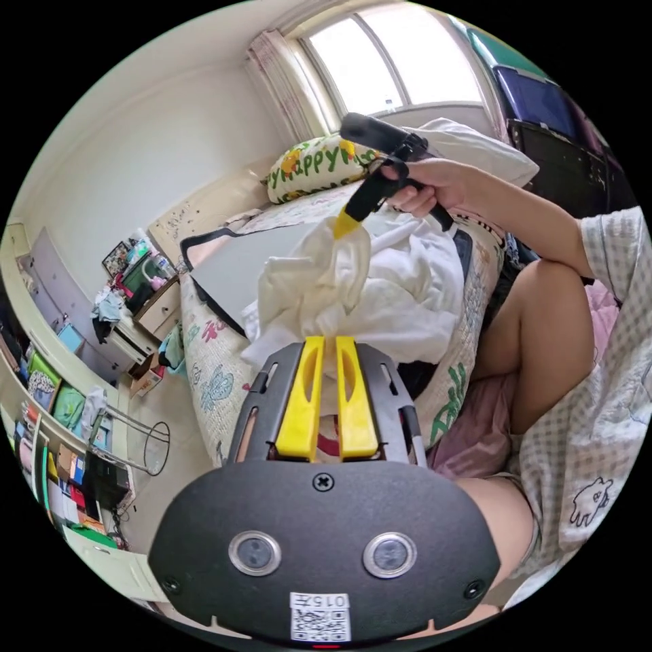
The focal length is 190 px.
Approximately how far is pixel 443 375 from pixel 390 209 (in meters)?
0.583

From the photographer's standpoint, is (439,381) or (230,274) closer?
(439,381)

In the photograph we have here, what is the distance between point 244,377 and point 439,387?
293 mm

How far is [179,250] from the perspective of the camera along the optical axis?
1.641 metres

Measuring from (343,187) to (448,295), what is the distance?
1.473 meters

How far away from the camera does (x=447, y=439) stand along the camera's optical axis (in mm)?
391

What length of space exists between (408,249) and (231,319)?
40.8cm

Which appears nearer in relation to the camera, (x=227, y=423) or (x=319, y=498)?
(x=319, y=498)

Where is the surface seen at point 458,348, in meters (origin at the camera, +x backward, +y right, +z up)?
(-0.258, 0.205, -0.024)

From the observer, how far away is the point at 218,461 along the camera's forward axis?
0.684ft

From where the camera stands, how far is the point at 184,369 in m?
0.849

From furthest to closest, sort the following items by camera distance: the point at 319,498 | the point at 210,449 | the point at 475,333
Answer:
the point at 475,333
the point at 210,449
the point at 319,498

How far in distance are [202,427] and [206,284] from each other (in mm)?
668

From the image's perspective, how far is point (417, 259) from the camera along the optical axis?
0.933ft

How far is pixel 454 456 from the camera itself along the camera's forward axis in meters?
0.338

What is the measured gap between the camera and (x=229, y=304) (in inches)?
18.24

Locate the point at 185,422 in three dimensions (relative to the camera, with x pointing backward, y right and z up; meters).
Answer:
(-0.956, -0.926, -0.588)

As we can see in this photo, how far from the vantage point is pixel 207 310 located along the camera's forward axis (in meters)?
0.558

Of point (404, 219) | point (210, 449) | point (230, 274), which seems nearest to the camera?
point (210, 449)

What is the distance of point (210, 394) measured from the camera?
28.9 cm

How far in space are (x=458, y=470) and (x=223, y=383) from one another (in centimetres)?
53.5

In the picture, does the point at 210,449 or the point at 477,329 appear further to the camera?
the point at 477,329

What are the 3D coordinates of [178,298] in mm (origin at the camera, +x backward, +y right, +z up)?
(-1454, -1396, 318)
